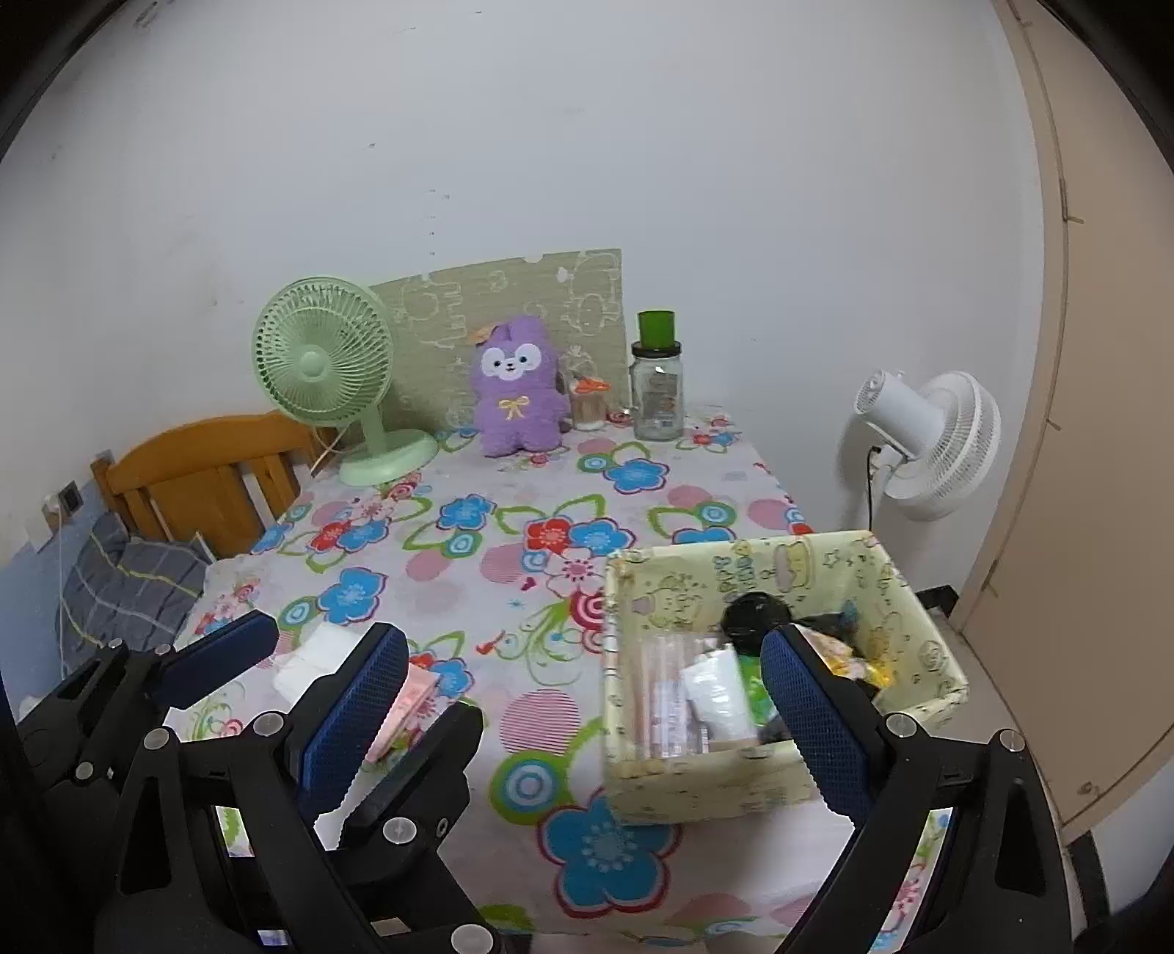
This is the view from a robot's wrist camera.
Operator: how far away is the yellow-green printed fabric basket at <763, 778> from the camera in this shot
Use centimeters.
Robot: ~17.2 cm
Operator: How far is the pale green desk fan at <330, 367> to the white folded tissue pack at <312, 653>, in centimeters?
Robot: ~35.9 cm
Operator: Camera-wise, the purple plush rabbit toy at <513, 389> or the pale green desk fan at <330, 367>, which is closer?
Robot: The pale green desk fan
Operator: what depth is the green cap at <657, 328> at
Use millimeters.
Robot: ~579 mm
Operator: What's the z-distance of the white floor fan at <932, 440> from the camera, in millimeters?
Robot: ~590 mm
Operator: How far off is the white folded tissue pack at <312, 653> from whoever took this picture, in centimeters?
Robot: ~32.4 cm
